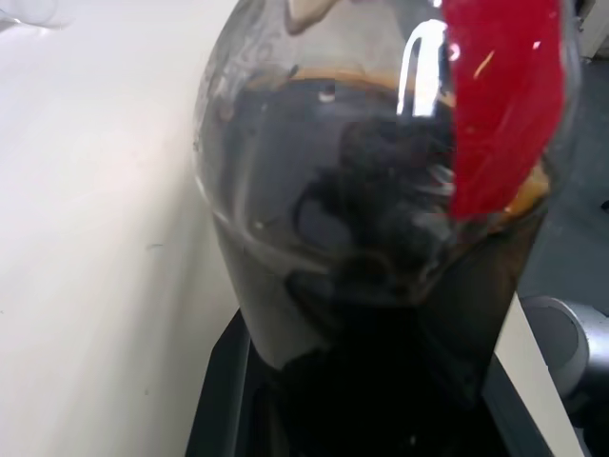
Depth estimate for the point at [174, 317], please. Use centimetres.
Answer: 13.9 centimetres, roughly.
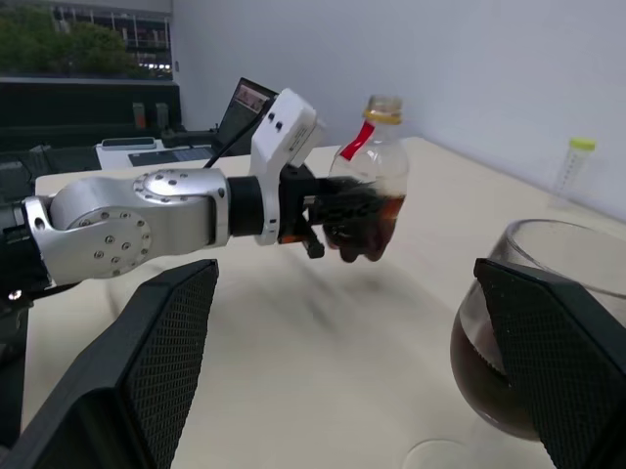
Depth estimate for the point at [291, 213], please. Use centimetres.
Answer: 31.2 centimetres, roughly.
